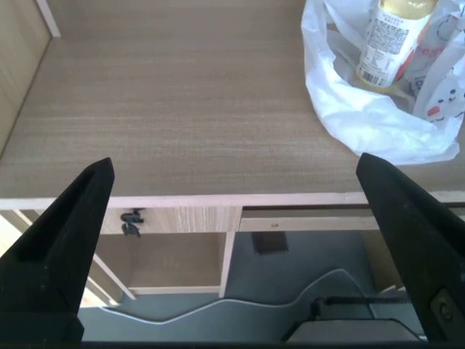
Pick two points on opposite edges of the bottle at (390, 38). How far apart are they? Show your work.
True size ≈ 6.3 cm
Opposite edges: (368, 28), (413, 50)
Size in pixels = √((413 - 368)² + (50 - 28)²) = 50 px
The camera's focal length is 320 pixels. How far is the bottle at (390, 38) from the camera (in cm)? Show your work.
Distance = focal length · true size / size in pixels = 320 · 6.3 / 50 = 40.3 cm
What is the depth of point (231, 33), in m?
0.548
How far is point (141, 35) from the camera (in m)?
0.541
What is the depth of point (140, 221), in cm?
42.1
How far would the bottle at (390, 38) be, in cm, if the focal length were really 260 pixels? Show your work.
Distance = focal length · true size / size in pixels = 260 · 6.3 / 50 = 32.8 cm
